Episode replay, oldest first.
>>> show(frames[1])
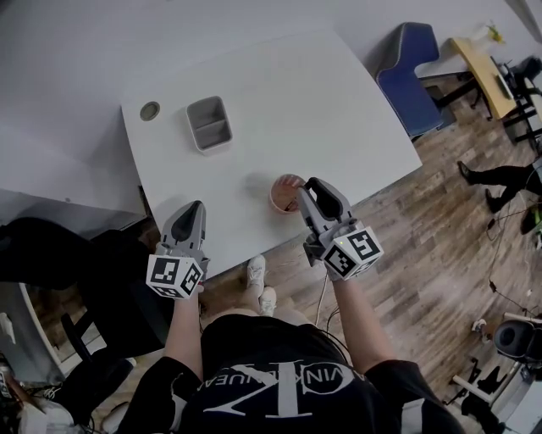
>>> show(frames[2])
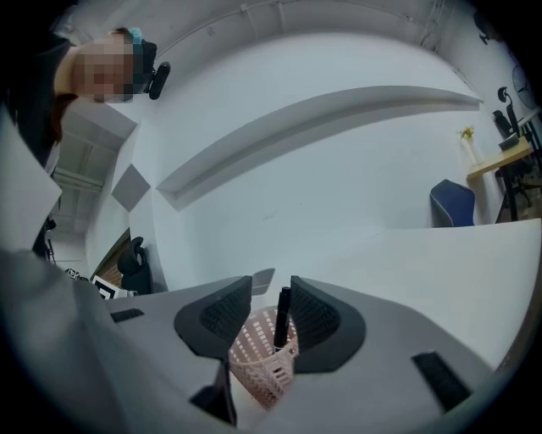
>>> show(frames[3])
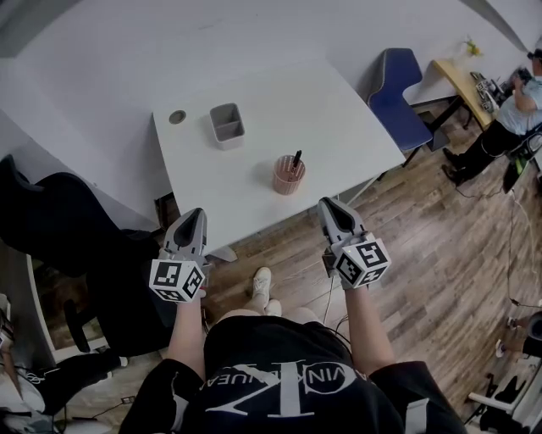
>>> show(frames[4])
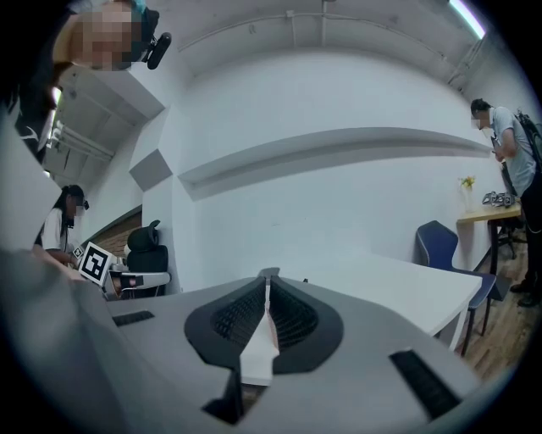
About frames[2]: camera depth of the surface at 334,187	59.8 centimeters
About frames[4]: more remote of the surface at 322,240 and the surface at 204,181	the surface at 204,181
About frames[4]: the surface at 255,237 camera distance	78.0 centimeters
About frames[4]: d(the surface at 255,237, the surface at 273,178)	39.5 centimeters
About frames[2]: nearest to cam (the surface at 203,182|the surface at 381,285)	the surface at 381,285
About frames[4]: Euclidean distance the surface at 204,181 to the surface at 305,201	76.2 centimeters
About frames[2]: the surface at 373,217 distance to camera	53.7 centimeters
